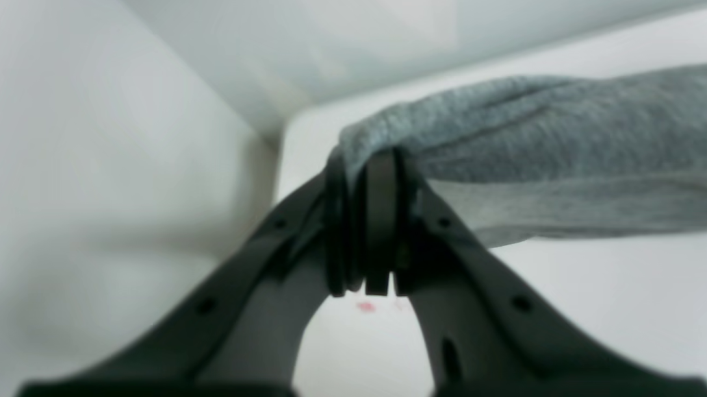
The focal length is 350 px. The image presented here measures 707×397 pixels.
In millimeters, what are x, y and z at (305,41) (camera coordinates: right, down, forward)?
(-81, -269, 597)

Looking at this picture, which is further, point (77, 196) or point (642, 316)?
point (77, 196)

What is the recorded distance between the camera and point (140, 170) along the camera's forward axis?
557 mm

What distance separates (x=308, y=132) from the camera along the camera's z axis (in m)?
0.678

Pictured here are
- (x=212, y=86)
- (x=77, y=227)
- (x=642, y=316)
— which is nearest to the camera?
(x=642, y=316)

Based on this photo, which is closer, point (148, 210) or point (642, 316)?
point (642, 316)

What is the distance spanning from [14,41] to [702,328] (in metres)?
0.797

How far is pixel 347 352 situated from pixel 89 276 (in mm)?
359

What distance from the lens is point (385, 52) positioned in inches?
23.84

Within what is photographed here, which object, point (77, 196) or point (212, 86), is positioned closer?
point (77, 196)

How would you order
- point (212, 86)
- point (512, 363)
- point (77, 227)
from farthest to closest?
point (212, 86) > point (77, 227) > point (512, 363)

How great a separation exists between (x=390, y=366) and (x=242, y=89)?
56.3 cm

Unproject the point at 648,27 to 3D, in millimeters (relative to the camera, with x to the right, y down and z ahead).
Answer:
(414, -240, 467)

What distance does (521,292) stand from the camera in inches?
2.50

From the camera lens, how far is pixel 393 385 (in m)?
0.410

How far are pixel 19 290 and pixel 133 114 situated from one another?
0.275 m

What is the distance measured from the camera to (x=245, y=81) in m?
0.679

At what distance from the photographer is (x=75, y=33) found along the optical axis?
481mm

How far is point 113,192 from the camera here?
0.521 m

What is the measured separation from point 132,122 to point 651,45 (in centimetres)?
75.7

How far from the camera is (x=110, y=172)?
0.517m

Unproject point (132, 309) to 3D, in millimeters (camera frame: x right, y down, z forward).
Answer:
(-324, 163, 535)

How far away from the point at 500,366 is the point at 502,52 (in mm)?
625
